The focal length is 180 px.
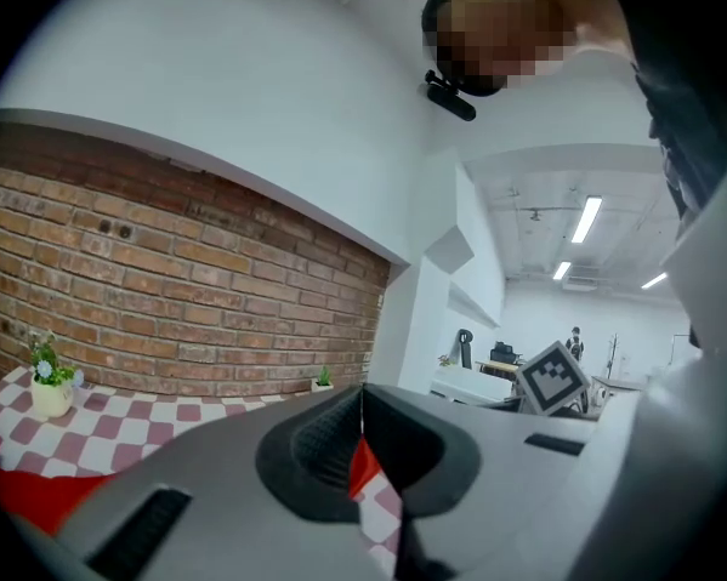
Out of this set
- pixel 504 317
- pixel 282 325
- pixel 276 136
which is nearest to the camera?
pixel 276 136

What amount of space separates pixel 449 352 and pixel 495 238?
2544 mm

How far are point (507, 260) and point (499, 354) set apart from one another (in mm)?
2407

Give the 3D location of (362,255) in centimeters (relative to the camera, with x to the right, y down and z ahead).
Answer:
(-0.5, -16.6, 86.1)

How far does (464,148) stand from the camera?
90.9cm

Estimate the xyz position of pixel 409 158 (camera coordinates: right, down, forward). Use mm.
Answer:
(254, -727, 880)

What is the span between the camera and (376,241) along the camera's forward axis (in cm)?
72.9

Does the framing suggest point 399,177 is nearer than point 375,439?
No

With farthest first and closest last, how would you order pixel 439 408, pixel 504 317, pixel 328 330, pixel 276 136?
1. pixel 504 317
2. pixel 328 330
3. pixel 276 136
4. pixel 439 408

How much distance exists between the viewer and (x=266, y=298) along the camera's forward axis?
56.6 cm

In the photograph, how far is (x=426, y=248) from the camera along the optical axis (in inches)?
34.22

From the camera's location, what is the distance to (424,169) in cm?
96.3

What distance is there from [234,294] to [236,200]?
290 mm

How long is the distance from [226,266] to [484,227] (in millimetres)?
2898

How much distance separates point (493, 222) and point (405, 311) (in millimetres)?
3084

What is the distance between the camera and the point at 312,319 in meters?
0.695

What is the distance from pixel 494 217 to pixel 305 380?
3.525 metres

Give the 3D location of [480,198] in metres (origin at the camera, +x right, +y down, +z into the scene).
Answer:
(1.557, -1.244, 2.108)

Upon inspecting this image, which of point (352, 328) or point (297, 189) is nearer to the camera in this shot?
point (297, 189)

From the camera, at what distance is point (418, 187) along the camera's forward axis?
0.948m

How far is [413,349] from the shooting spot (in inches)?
34.64

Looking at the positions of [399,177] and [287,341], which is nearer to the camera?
[287,341]

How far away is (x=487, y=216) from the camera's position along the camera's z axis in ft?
8.057
